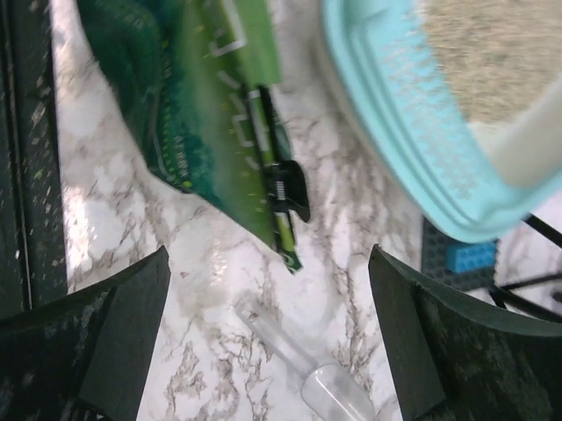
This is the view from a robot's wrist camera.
Operator: So how far away from us is point [516, 241] in this picture?
a. 514 mm
b. 742 mm
Robot: a
Operator: what is distance of point [39, 274] to the camera
a. 80 mm
b. 644 mm
c. 160 mm
d. 321 mm
Robot: d
Operator: How far is it from point [313, 210] over to point [39, 274]?
a. 27 mm
b. 60 mm
c. 129 mm
d. 281 mm
Robot: d
Operator: Which of these two is further from the camera: point [344, 355], point [313, 210]?
a. point [313, 210]
b. point [344, 355]
Robot: b
Operator: I want to know how far point [510, 29] is from the camera.
a. 399 mm
b. 249 mm
Robot: a
